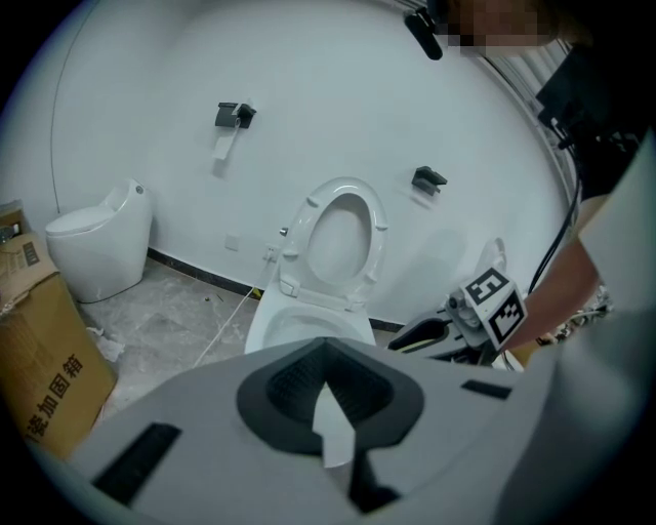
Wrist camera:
Query: Range to the toilet at column 306, row 318? No need to be exact. Reply in plain English.
Result: From the viewpoint of this photo, the toilet at column 306, row 318 is 53 cm away.
Query: Estimate the distance from the camera to point column 321, row 369. No need to be exact. Reply in plain English.
Result: From where the picture was taken, point column 321, row 369 is about 9 cm away.
Query: Compute the depth of point column 453, row 178 in camera coordinates. No need to be exact. Reply in plain English.
Result: Measured from the camera, point column 453, row 178 is 77 cm away.
Query: Distance of point column 199, row 334 from the lens? No need to be exact. Reply in plain English.
Result: From where the picture was taken, point column 199, row 334 is about 60 cm away.
Query: In three-dimensional space, how far apart are point column 454, row 284 and the toilet at column 306, row 318? No need to be exact. Reply in plain English.
Result: The 3D distance between point column 454, row 284 and the toilet at column 306, row 318 comes to 122 cm.
Query: Along the viewing direction, how far away is point column 257, row 269? No need to be exact. Reply in plain English.
Result: Judging by eye, point column 257, row 269 is 92 cm from the camera.
Query: Point column 279, row 166 from point column 453, row 178, distance? No need to be exact. Reply in plain English.
Result: The distance of point column 279, row 166 from point column 453, row 178 is about 108 cm.
Query: depth check: point column 279, row 166 beyond point column 454, row 284?
Result: No.
